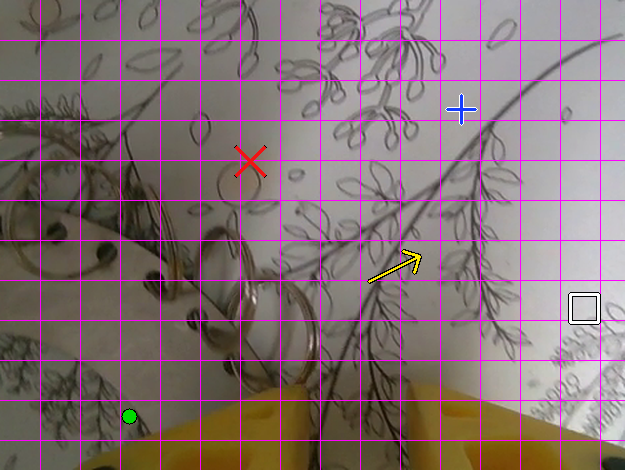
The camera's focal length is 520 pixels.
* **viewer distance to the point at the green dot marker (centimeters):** 11
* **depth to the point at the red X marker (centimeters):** 10
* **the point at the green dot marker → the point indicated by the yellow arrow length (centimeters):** 7
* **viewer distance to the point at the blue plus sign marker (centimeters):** 10
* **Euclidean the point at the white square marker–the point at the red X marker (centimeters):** 7
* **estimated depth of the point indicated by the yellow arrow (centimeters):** 10
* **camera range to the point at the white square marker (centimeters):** 10
